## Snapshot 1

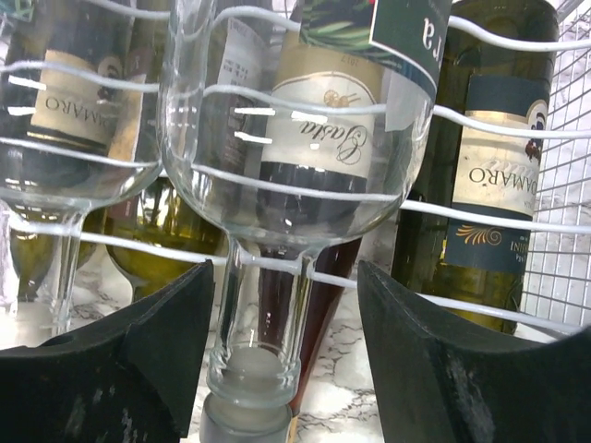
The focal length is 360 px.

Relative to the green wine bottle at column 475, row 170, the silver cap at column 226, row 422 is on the left in the image.
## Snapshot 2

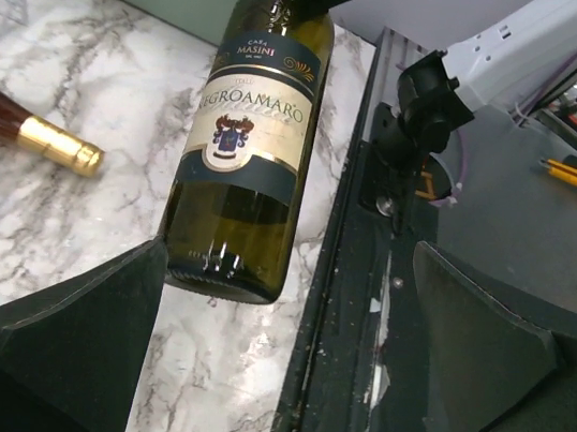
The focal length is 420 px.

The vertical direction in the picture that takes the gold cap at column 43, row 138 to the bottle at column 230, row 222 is down.
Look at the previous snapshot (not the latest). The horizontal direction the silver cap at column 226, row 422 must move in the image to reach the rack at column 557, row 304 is right.
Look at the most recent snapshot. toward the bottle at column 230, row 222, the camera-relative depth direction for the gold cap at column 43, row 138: closer
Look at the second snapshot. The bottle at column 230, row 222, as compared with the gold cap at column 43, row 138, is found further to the right in the image.
